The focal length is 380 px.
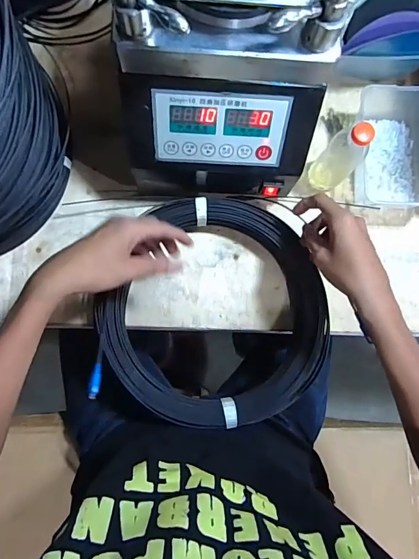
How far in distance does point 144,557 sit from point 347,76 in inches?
27.15

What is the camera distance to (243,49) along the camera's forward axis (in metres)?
0.368

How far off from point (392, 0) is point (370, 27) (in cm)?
6.3

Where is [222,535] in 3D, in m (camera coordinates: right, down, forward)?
(0.010, 0.196, 0.294)

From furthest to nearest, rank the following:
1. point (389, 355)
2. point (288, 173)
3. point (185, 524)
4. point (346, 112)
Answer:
point (346, 112), point (288, 173), point (389, 355), point (185, 524)

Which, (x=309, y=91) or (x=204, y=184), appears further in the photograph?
(x=204, y=184)

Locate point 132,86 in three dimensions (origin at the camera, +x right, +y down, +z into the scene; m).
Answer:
(-0.082, -0.207, 0.411)

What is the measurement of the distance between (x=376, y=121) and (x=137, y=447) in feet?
1.906

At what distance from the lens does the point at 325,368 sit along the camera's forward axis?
0.658 metres

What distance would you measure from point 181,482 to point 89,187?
1.404 feet

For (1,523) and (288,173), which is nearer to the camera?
(288,173)

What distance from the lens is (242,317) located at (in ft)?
1.864

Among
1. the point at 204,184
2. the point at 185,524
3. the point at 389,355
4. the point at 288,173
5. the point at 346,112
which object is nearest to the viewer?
the point at 185,524

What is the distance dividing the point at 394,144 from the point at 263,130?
0.275 m

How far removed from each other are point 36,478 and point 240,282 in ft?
1.511

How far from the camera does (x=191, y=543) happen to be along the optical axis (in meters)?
0.275

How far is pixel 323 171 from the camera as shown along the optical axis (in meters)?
0.564

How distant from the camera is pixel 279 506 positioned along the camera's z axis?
360 mm

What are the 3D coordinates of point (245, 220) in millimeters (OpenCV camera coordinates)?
(52, -84, 550)

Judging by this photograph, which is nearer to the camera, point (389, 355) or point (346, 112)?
point (389, 355)

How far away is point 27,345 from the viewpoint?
37.8 cm

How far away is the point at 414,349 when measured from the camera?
1.343ft

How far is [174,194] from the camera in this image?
0.576 metres
